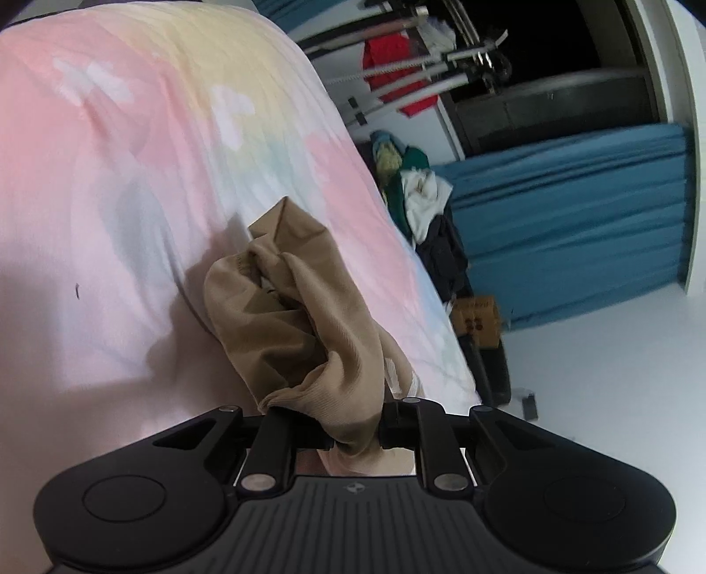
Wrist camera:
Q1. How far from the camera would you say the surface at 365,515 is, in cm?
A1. 5.2 cm

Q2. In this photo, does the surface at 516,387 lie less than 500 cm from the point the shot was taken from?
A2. yep

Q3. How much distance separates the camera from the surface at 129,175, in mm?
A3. 171 mm

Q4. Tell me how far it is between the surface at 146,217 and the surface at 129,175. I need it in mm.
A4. 33 mm

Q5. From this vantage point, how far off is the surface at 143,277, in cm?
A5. 17.7 cm

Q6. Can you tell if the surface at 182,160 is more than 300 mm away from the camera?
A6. nope

